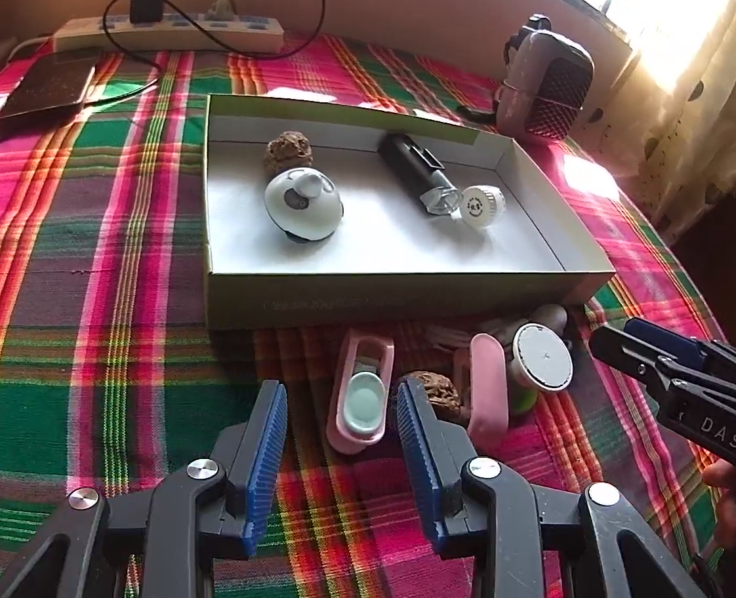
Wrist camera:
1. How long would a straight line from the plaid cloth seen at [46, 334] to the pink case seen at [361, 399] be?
0.131 m.
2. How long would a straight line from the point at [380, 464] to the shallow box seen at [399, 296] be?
0.069 m.
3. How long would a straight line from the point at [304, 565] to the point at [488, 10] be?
0.675 m.
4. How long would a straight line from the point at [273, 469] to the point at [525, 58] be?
0.416 m.
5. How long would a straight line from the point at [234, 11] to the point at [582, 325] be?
0.515 m.
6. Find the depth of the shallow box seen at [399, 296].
0.169 m.
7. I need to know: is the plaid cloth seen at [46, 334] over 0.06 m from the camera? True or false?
True.
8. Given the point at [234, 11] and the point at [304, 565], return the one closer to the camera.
The point at [304, 565].
